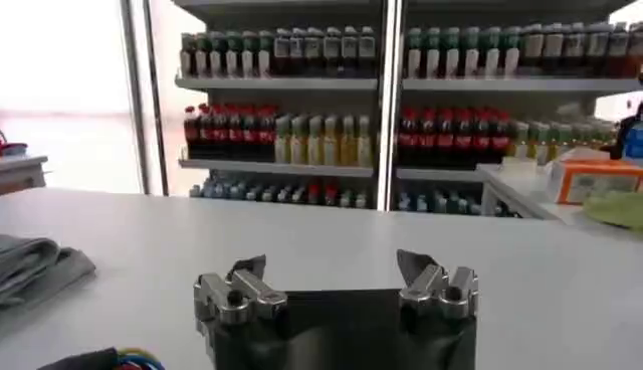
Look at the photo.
Is pixel (371,207) farther from the camera than pixel (110,333)?
1. No 2. Yes
Answer:
2
Is pixel (485,351) farther from the camera than pixel (459,157)?
1. Yes 2. No
Answer:
2
Is pixel (484,101) farther from the camera than pixel (106,114)?
1. No 2. Yes
Answer:
1
What's the camera's distance to pixel (314,165)?
1. 3.66 m 2. 2.30 m 3. 5.83 m 4. 1.45 m
Answer:
4
Calculate the distance from pixel (314,165) to pixel (485,351).
1. 2.28 m 2. 1.19 m
Answer:
2
How much distance lies between pixel (459,157) and pixel (371,207), point to point?
1. 0.21 m 2. 0.11 m 3. 0.84 m 4. 0.42 m
Answer:
4
